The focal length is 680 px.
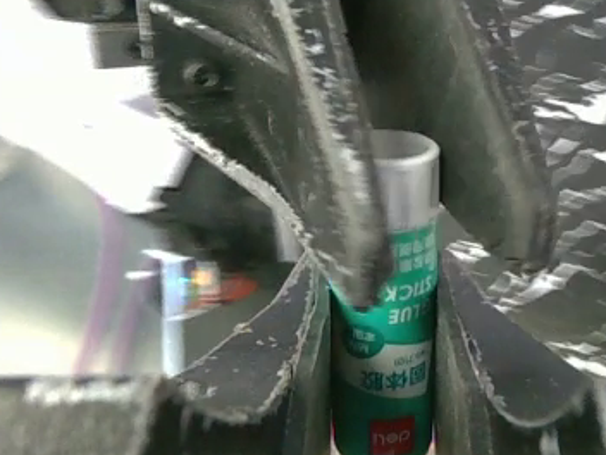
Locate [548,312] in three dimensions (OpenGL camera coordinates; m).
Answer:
(0.188, -0.066, -0.503)

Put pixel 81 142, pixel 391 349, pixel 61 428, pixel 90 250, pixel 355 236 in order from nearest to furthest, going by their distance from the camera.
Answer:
pixel 61 428 → pixel 355 236 → pixel 391 349 → pixel 81 142 → pixel 90 250

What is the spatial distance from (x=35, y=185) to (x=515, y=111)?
78.4cm

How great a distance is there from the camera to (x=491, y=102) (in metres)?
0.096

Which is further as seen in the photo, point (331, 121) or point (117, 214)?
point (117, 214)

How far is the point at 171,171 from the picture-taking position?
50.6 centimetres

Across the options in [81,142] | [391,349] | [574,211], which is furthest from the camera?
[574,211]

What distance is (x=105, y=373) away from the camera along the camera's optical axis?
2.113 ft

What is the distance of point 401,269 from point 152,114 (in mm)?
416

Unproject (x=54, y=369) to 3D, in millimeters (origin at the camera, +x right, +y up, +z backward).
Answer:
(-228, -130, -672)

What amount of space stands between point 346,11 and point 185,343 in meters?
0.515

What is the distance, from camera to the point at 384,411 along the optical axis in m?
0.123

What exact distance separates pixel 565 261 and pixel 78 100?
1.237ft

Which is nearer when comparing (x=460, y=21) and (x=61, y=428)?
(x=61, y=428)

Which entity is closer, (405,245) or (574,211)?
(405,245)

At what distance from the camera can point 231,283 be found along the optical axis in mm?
629

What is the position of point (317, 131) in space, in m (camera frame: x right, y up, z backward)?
(0.002, 0.013, -0.092)

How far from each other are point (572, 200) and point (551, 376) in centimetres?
49.4

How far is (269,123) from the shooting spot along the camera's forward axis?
0.112 metres

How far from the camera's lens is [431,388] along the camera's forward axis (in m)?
0.126

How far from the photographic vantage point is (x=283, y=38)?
9.7 cm

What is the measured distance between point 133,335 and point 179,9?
56.0 centimetres

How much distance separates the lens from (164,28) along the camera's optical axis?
0.416ft
